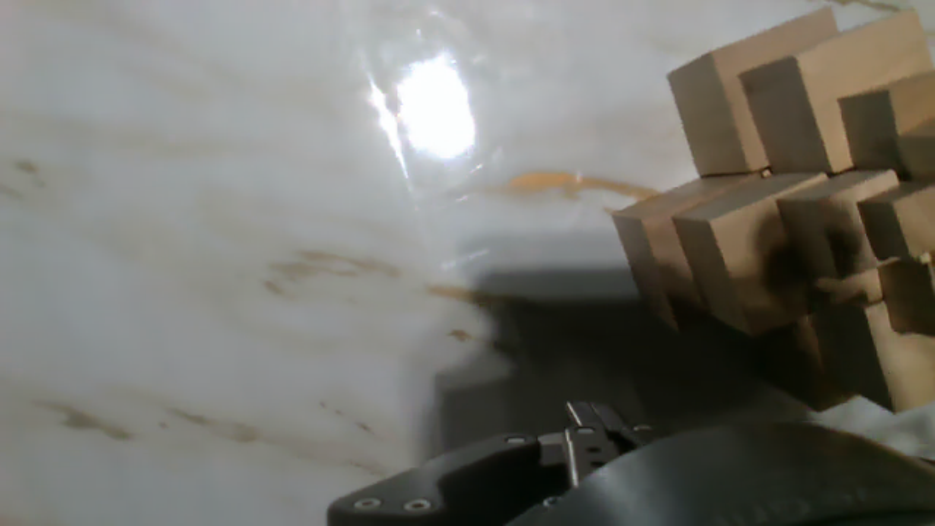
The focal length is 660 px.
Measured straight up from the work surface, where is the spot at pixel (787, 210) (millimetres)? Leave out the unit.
117
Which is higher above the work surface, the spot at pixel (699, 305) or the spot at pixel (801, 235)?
spot at pixel (801, 235)
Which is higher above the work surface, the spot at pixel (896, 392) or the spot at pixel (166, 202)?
spot at pixel (896, 392)
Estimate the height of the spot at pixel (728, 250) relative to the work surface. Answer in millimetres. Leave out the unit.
110
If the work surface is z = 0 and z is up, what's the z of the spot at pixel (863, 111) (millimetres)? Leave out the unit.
124
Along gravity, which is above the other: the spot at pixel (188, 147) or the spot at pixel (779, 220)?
spot at pixel (779, 220)
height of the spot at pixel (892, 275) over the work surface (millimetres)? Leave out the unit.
117
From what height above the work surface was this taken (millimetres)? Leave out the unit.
365
